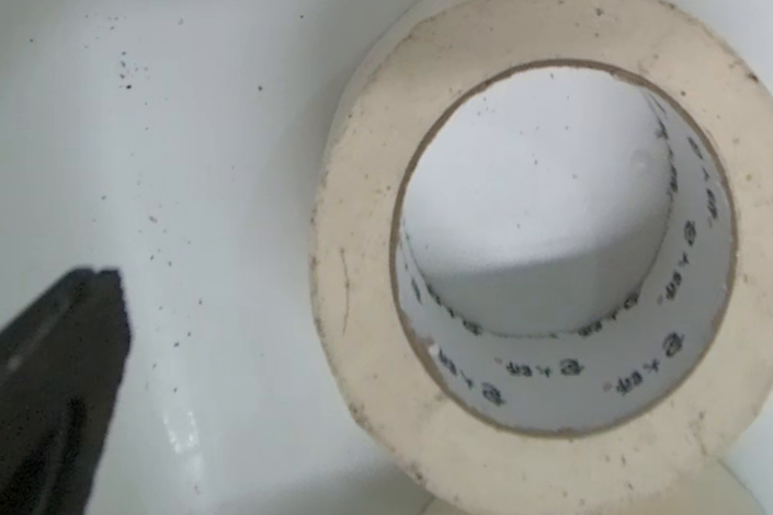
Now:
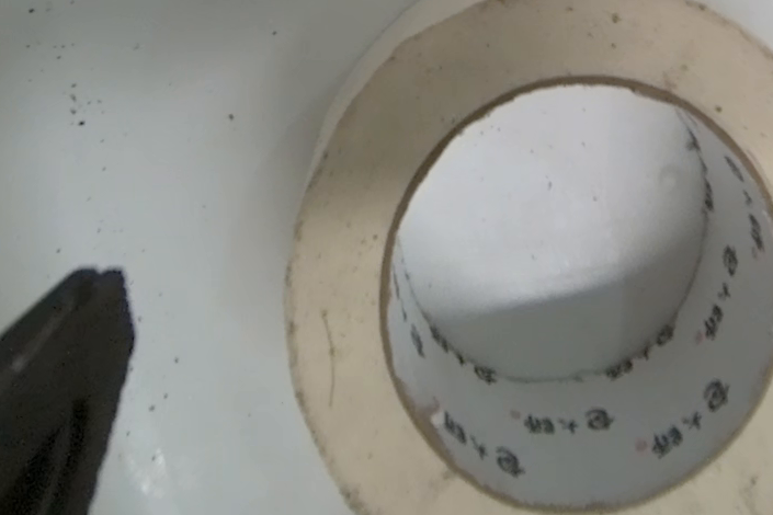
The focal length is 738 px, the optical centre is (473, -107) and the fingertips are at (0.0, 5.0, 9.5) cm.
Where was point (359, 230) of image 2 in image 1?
[375, 181]
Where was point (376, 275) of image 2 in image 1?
[388, 221]
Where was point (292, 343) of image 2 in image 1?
[313, 276]
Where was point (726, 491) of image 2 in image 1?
[677, 424]
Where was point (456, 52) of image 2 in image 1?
[464, 33]
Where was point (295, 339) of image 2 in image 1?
[316, 272]
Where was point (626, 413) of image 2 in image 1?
[595, 363]
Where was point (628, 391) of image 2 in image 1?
[597, 345]
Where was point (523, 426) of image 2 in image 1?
[505, 370]
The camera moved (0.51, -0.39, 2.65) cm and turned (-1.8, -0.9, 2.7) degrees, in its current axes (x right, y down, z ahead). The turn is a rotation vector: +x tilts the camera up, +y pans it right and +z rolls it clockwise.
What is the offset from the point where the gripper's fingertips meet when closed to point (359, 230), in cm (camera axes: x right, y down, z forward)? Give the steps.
Same point in image 1: (375, 181)
Lens distortion: small
Corrected for the turn = (375, 181) rotated by (1.8, 0.9, -2.7) degrees = (401, 158)
Disparity in y = 158 - 230 = -72 px
Pixels from centre = 158 - (-107) = 265 px
Depth = (focal length × move down - pixels from centre × move ahead) / disparity = (738 × (-0.39) - 265 × 2.65) / (-72) = (-287.82 - 702.25) / (-72) = -990.07 / (-72) = 13.8 cm
Right of the camera ≈ -2.1 cm
Down from the camera ≈ 5.9 cm
Offset = (right, down, depth) - fingertips = (-2.1, 5.9, 13.8) - (0.0, 5.0, 9.5) = (-2.1, 0.9, 4.3) cm
If I closed now, would that point be between the fingertips? no
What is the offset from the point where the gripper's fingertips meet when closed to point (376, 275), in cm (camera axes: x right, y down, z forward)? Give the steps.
Same point in image 1: (388, 221)
Lens distortion: small
Corrected for the turn = (388, 221) rotated by (1.8, 0.9, -2.7) degrees = (416, 196)
Disparity in y = 196 - 275 = -79 px
Pixels from centre = 196 - (-107) = 303 px
Depth = (focal length × move down - pixels from centre × move ahead) / disparity = (738 × (-0.39) - 303 × 2.65) / (-79) = (-287.82 - 802.95) / (-79) = -1090.77 / (-79) = 13.8 cm
Right of the camera ≈ -1.8 cm
Down from the camera ≈ 6.7 cm
Offset = (right, down, depth) - fingertips = (-1.8, 6.7, 13.8) - (0.0, 5.0, 9.5) = (-1.8, 1.7, 4.3) cm
If I closed now, would that point be between the fingertips? no
